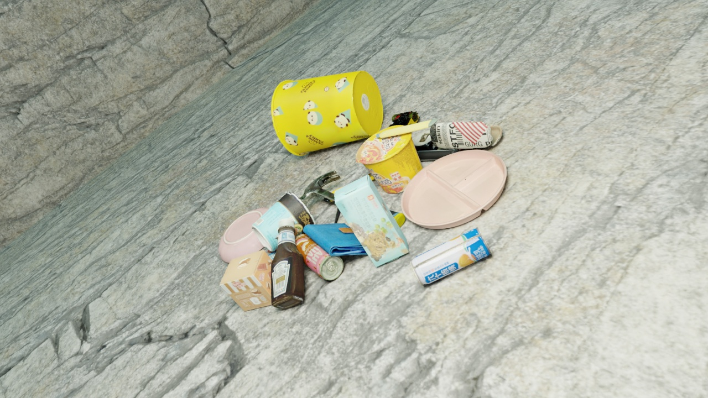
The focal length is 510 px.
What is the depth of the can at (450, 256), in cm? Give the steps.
Edges: (415, 272), (484, 241)
Real size ≈ 13.2 cm
Size in pixels = √((484 - 415)² + (272 - 241)²) = 76 px
Depth = focal length × real size / size in pixels = 510 × 13.2 / 76 = 88.6 cm
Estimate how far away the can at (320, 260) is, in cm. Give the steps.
Edges: (295, 239), (343, 271)
Real size ≈ 12.3 cm
Size in pixels = √((343 - 295)² + (271 - 239)²) = 58 px
Depth = focal length × real size / size in pixels = 510 × 12.3 / 58 = 108.2 cm
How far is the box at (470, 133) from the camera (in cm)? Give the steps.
Edges: (430, 136), (502, 133)
Real size ≈ 16.5 cm
Size in pixels = √((502 - 430)² + (136 - 133)²) = 72 px
Depth = focal length × real size / size in pixels = 510 × 16.5 / 72 = 116.9 cm
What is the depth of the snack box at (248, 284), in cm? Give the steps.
Edges: (246, 255), (246, 311)
Real size ≈ 12.2 cm
Size in pixels = 311 - 255 = 56 px
Depth = focal length × real size / size in pixels = 510 × 12.2 / 56 = 111.1 cm
